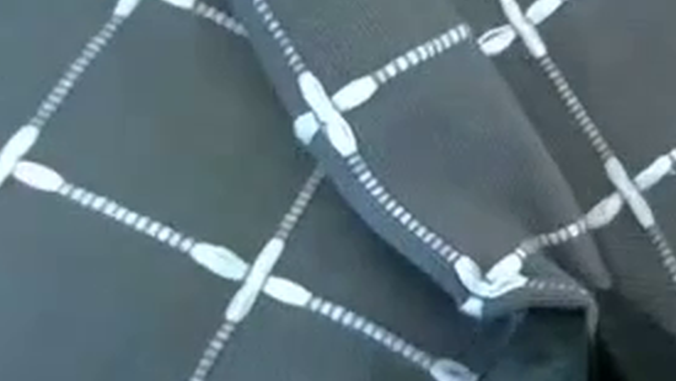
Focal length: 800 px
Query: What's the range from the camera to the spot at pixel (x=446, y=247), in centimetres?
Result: 10.9
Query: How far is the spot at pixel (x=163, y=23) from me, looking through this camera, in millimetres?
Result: 126
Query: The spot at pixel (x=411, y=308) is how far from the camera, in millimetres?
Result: 112
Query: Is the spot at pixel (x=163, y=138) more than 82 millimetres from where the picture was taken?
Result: yes
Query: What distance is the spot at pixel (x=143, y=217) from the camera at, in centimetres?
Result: 11.8
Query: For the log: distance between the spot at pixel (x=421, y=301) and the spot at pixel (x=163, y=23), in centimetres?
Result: 5.6
